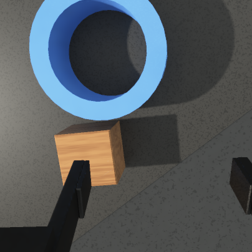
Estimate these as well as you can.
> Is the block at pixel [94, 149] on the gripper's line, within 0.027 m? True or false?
False.
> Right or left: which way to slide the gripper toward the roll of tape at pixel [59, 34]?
Left.
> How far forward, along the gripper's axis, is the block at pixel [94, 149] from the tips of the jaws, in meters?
Approximately 0.111 m.
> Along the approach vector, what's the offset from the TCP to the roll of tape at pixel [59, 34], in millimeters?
Approximately 148 mm.
